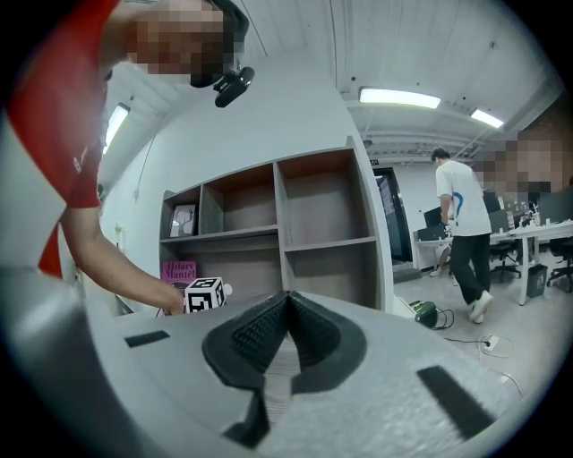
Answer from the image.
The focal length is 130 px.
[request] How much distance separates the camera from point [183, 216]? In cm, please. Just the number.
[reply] 59.0
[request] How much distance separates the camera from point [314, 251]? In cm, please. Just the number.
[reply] 46.0
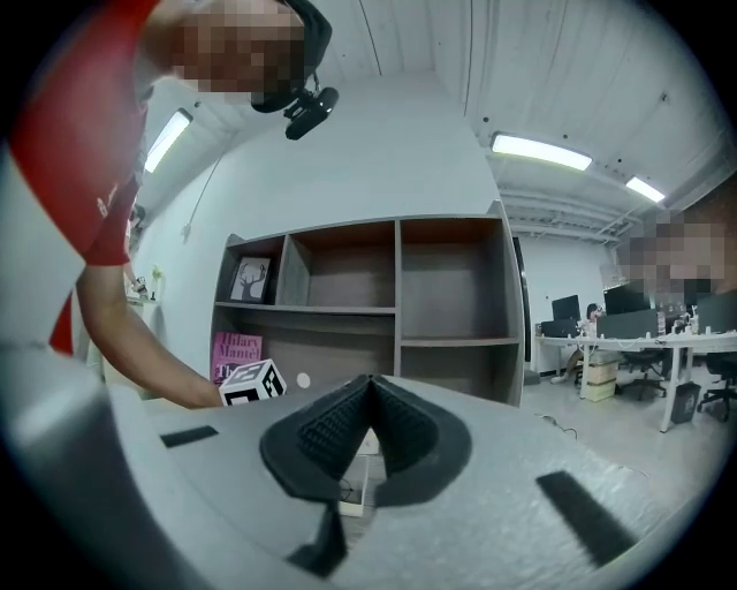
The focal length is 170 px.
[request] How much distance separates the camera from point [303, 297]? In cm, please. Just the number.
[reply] 52.8
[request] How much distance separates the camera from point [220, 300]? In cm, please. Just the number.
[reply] 50.9
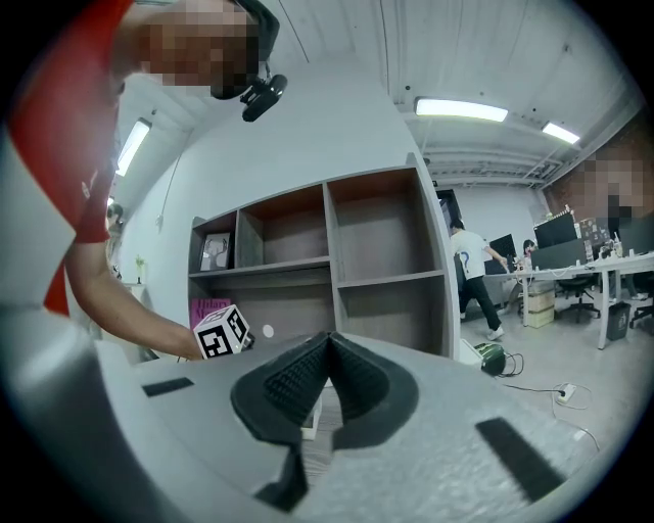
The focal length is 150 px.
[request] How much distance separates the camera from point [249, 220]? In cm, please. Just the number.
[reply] 51.6
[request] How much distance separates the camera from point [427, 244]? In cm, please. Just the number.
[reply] 36.2
